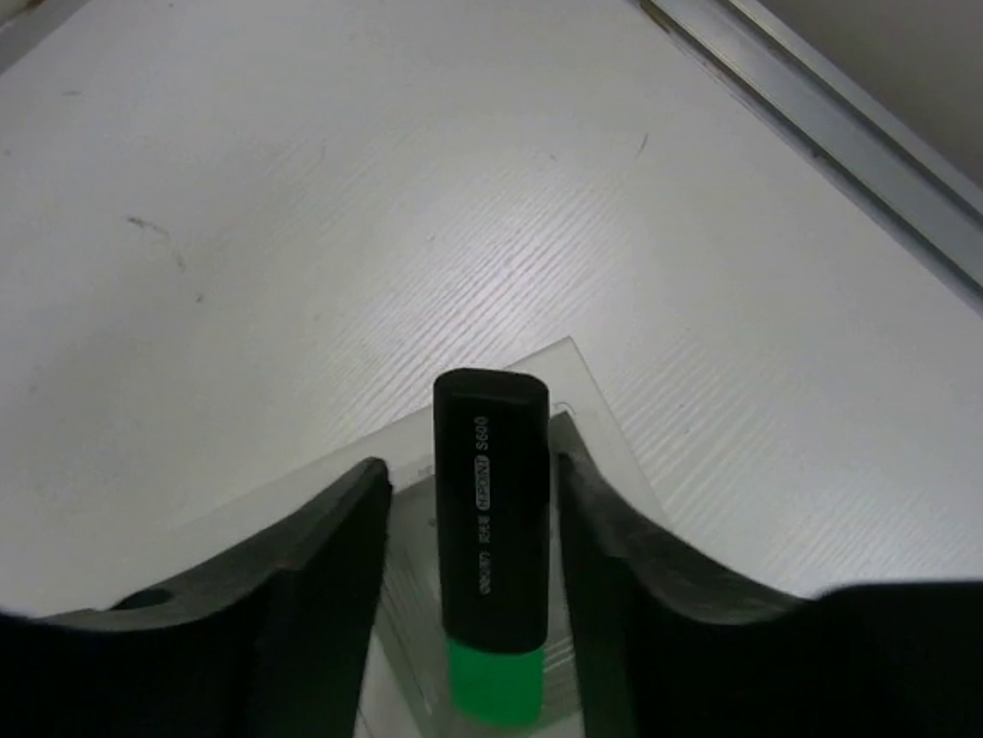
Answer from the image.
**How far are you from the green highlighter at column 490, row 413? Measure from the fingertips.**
0.016 meters

